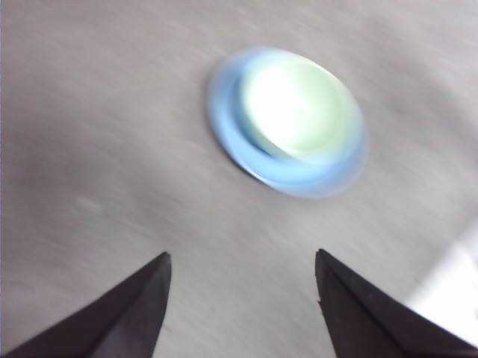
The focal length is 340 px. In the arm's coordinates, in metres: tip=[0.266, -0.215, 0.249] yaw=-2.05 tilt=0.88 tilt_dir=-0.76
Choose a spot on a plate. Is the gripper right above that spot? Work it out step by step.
Plate: pixel (228, 139)
Going straight down, the gripper lands at: (169, 318)
Gap right in the picture ≈ 0.044 m
Gap up in the picture ≈ 0.189 m
Picture right, in the arm's axes = (cos(yaw), sin(yaw)) = (cos(-2.05), sin(-2.05)) = (-0.461, -0.887)
Picture up, in the arm's axes = (-sin(yaw), cos(yaw)) = (0.887, -0.461)
Move = gap right * picture right + gap up * picture up = 0.044 * (-0.461, -0.887) + 0.189 * (0.887, -0.461) = (0.147, -0.126) m
Target = tip + move = (0.266, -0.215) + (0.147, -0.126) = (0.413, -0.341) m
Length of the move = sqrt(0.147^2 + (-0.126)^2) = 0.194 m
Lined up (within 0.02 m)? 0.194 >= 0.02, so no
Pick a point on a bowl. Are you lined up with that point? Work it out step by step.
Bowl: pixel (295, 108)
Going straight down, the gripper lands at: (169, 318)
Gap right in the picture ≈ 0.138 m
Gap up in the picture ≈ 0.262 m
Picture right, in the arm's axes = (cos(yaw), sin(yaw)) = (cos(-2.05), sin(-2.05)) = (-0.461, -0.887)
Picture up, in the arm's axes = (-sin(yaw), cos(yaw)) = (0.887, -0.461)
Move = gap right * picture right + gap up * picture up = 0.138 * (-0.461, -0.887) + 0.262 * (0.887, -0.461) = (0.169, -0.243) m
Target = tip + move = (0.266, -0.215) + (0.169, -0.243) = (0.435, -0.458) m
Length of the move = sqrt(0.169^2 + (-0.243)^2) = 0.296 m
Lined up (within 0.02 m)? 0.296 >= 0.02, so no
